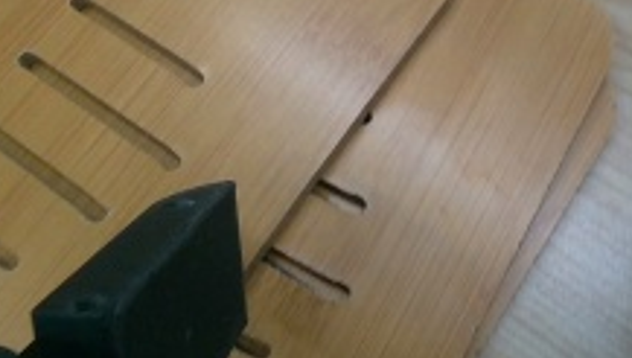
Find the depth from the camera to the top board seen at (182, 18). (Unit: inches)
I'd say 5.2 inches.
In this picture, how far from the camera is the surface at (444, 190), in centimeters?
Roughly 11.1 centimeters from the viewpoint.
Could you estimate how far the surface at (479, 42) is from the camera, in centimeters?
Its depth is about 11.8 centimeters.
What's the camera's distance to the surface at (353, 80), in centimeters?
12.1 centimeters.
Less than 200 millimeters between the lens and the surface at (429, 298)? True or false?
true
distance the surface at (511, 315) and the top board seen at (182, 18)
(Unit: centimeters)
About 8.6 centimeters, straight-line.
